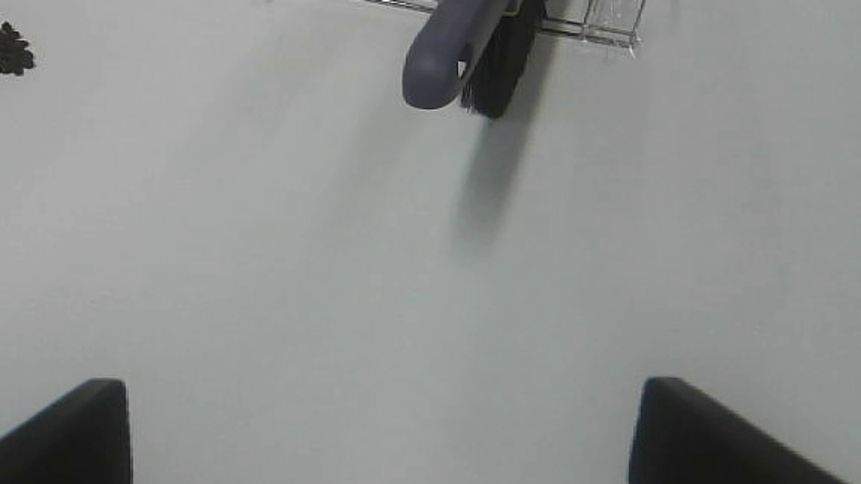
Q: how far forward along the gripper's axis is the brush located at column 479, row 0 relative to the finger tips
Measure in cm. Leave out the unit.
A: 27.1
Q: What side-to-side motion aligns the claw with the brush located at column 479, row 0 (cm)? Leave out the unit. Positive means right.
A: +5.2
